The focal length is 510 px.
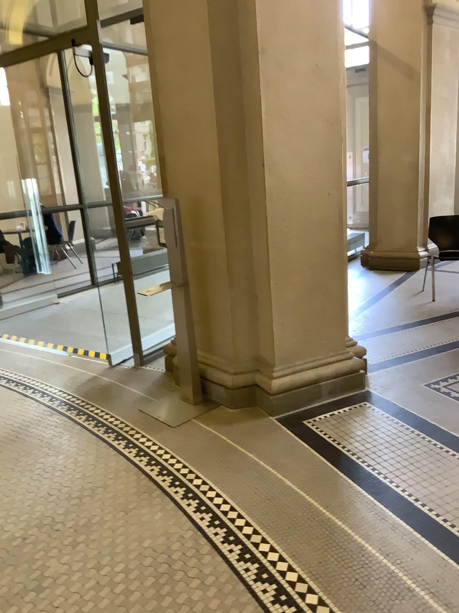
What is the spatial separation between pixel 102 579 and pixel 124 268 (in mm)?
2513

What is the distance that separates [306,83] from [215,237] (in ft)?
3.34

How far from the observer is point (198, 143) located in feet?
10.0

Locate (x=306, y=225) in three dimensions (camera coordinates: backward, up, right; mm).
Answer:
(-3074, 479, 456)

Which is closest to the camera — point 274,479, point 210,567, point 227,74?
point 210,567

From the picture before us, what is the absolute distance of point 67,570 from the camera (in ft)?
6.65

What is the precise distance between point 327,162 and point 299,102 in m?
0.40

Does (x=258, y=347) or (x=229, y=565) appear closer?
(x=229, y=565)

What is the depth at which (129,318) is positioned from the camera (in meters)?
4.05

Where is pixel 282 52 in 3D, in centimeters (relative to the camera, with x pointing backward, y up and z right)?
(-276, 136, 28)

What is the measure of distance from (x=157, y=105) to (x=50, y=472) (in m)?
2.29

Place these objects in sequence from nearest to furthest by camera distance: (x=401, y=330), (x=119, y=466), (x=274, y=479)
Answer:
1. (x=274, y=479)
2. (x=119, y=466)
3. (x=401, y=330)

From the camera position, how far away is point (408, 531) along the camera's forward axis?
6.86ft

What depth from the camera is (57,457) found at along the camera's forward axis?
285cm

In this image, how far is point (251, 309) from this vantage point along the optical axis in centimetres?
320

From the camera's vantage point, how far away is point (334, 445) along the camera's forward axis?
109 inches

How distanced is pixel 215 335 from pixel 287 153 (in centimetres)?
123

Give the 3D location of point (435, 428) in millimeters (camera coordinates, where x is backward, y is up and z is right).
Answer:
(-2844, -690, 1142)

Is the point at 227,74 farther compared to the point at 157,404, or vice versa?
the point at 157,404

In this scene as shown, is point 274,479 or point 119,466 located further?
point 119,466

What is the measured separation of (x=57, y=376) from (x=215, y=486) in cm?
204

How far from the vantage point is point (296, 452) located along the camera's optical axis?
2.72 metres

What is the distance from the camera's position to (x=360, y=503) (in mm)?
2287
